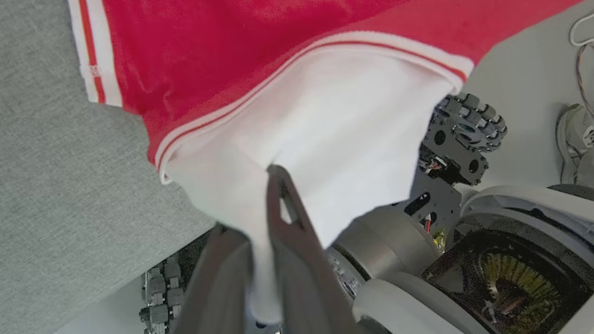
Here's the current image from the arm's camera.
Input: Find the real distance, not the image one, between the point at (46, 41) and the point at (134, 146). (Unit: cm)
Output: 6.7 centimetres
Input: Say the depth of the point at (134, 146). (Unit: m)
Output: 0.189 metres
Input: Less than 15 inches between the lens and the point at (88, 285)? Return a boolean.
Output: true
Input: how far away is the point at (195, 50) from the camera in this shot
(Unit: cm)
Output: 18.3 centimetres
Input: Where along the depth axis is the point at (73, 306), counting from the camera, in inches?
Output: 7.8 inches
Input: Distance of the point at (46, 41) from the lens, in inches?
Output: 6.1 inches
